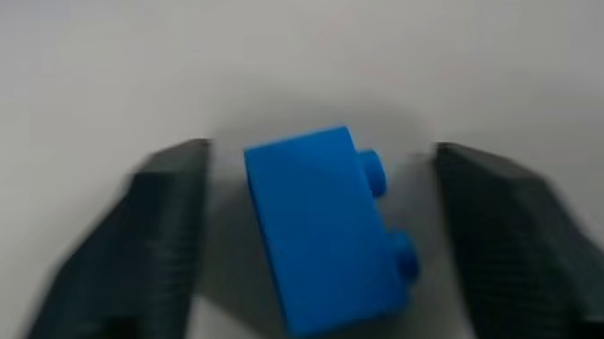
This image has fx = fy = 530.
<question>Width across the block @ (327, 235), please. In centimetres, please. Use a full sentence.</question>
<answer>A grasp on the block @ (327, 235) requires a jaw opening of about 2.0 cm.</answer>
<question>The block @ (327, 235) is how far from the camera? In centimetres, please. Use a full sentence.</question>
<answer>The block @ (327, 235) lies at roughly 8.6 cm from the camera.</answer>
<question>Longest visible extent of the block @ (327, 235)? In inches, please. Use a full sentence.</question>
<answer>In the real world, the longest dimension of the block @ (327, 235) is about 1.3 in.</answer>
